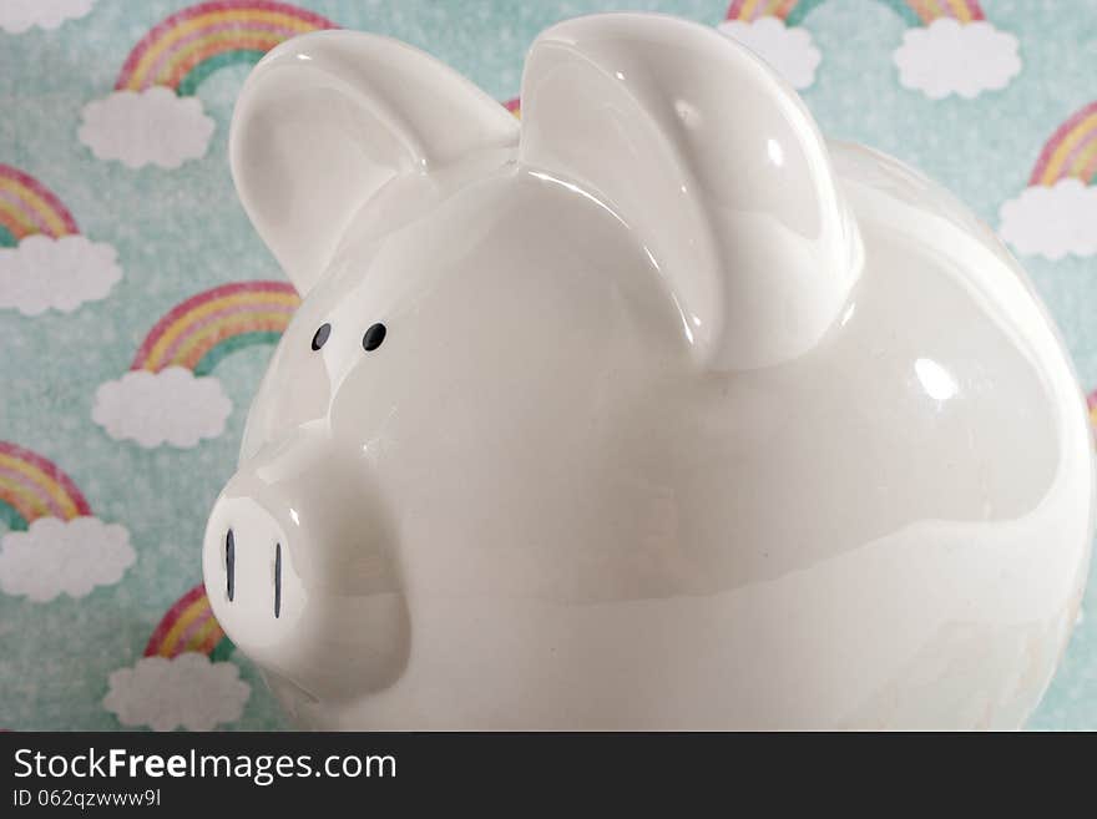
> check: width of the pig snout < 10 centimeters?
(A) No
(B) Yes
(B) Yes
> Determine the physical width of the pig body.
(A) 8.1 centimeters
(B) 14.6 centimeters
(B) 14.6 centimeters
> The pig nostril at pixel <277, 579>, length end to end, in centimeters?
1.3 centimeters
